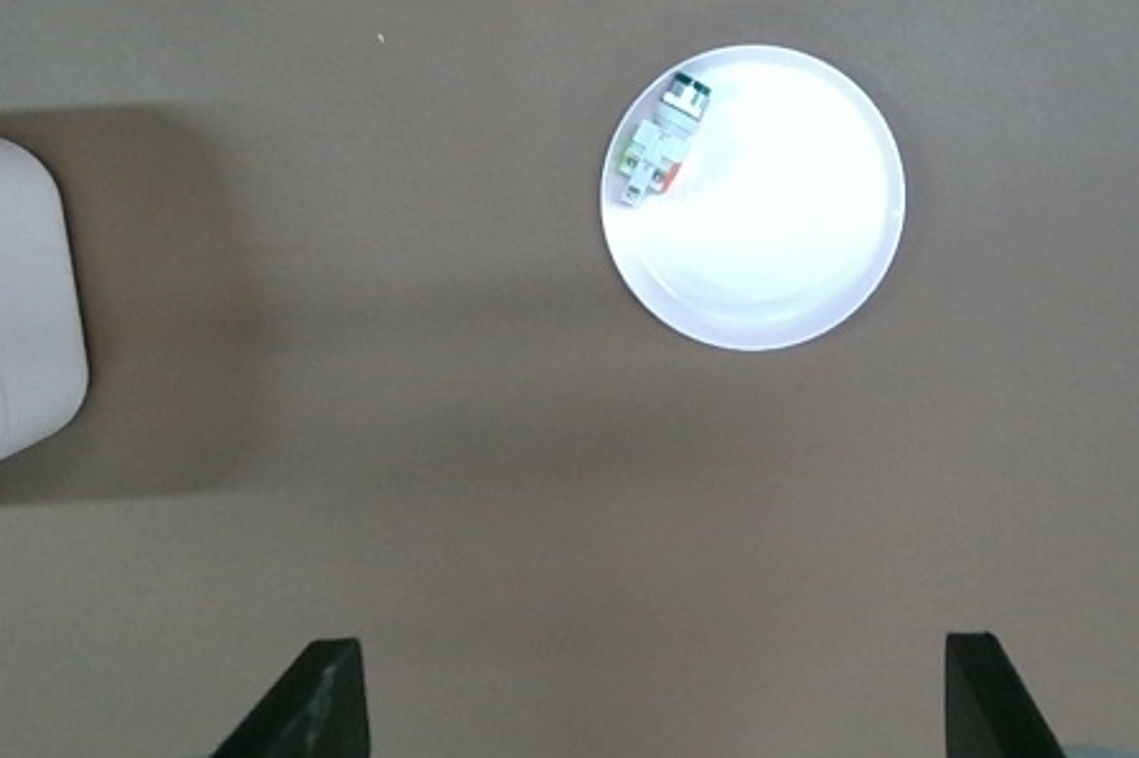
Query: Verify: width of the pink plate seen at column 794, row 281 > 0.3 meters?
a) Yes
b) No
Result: b)
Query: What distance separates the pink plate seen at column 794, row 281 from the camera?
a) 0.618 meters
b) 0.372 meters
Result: a)
